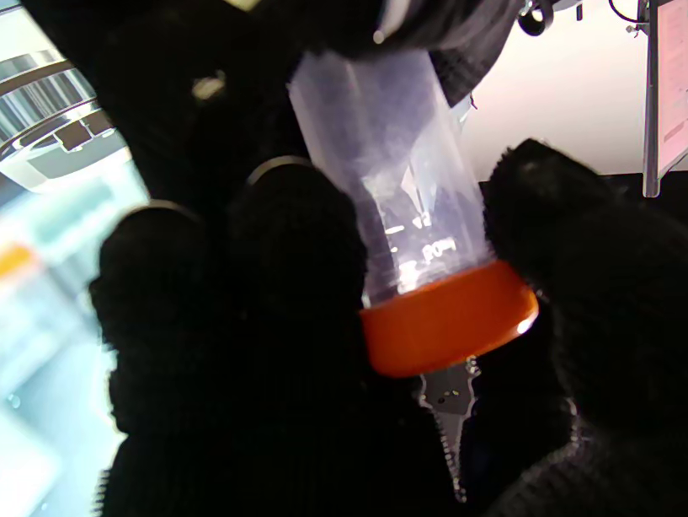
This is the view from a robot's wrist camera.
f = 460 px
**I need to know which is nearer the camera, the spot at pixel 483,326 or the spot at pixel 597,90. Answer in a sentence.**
Between the spot at pixel 483,326 and the spot at pixel 597,90, the one more in the foreground is the spot at pixel 483,326.

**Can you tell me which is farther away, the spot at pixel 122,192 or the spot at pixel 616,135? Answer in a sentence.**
Depth comparison of the spot at pixel 122,192 and the spot at pixel 616,135: the farther is the spot at pixel 616,135.

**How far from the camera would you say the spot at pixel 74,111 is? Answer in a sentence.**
The spot at pixel 74,111 has a depth from the camera of 69.8 cm.

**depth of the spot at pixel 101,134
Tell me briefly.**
The depth of the spot at pixel 101,134 is 73.1 cm.

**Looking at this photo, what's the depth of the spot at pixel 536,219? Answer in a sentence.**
From the viewpoint of this photo, the spot at pixel 536,219 is 8.1 cm away.

